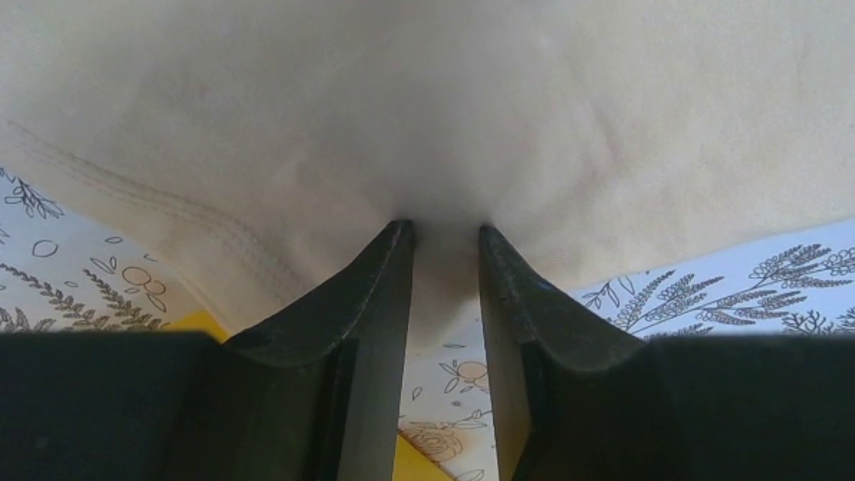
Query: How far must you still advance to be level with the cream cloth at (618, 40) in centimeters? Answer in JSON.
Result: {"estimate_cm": 1.3}
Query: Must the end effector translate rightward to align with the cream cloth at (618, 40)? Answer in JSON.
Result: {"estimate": true}
